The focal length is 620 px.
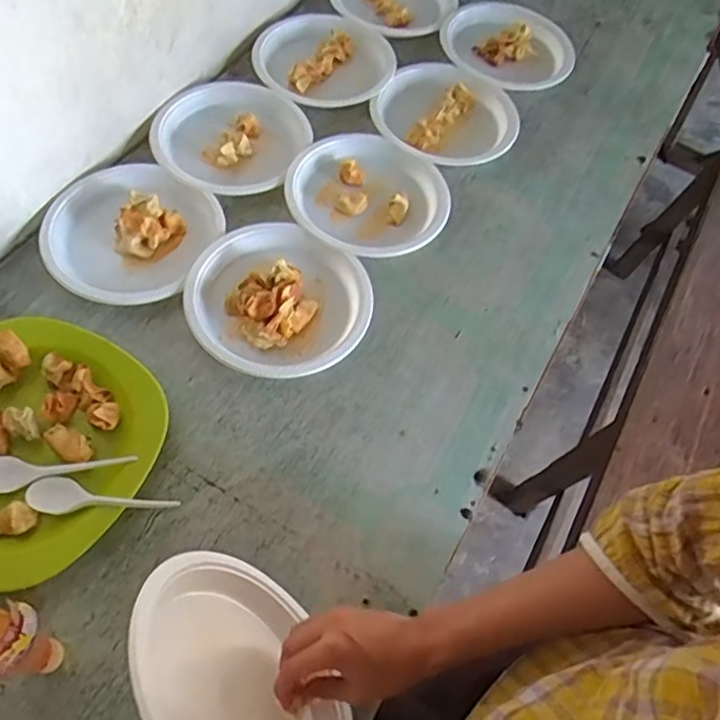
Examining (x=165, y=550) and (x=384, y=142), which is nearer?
(x=165, y=550)

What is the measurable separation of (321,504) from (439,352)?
21.9cm

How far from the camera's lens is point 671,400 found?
991 mm

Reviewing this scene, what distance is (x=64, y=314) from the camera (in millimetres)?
684

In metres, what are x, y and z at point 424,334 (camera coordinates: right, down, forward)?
(0.073, -0.029, 0.703)

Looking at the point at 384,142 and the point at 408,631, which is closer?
the point at 408,631

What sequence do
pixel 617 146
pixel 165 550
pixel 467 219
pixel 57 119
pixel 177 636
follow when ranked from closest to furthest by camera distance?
1. pixel 177 636
2. pixel 165 550
3. pixel 57 119
4. pixel 467 219
5. pixel 617 146

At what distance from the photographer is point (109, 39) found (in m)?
0.688

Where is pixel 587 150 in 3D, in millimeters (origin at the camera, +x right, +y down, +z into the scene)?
(332, -306, 911)

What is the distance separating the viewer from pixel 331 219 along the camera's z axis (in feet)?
2.555

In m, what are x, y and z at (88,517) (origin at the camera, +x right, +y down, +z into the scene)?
(-0.251, 0.146, 0.563)

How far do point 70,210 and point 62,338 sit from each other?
196 millimetres

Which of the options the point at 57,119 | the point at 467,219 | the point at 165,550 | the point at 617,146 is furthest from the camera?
the point at 617,146

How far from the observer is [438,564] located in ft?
1.916

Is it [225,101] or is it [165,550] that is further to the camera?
[225,101]

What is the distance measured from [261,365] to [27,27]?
0.400 metres

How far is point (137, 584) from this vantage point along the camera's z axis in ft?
1.797

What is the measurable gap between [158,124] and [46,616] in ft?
1.984

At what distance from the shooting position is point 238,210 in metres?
0.789

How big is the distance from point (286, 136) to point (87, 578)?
2.039ft

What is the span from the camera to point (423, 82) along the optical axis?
35.88 inches

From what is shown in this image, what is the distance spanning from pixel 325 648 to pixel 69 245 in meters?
0.532

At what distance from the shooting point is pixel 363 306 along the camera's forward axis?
2.274 feet
